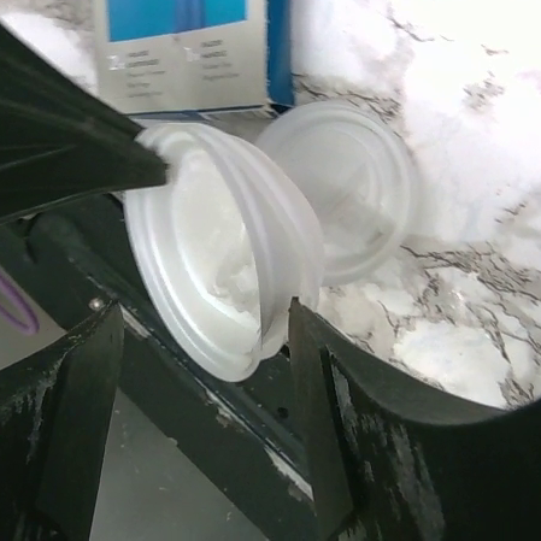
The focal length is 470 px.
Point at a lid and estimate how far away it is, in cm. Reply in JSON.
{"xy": [347, 162], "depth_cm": 24.1}
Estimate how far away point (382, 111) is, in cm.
23.8
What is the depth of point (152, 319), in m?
0.34
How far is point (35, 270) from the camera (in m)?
0.39
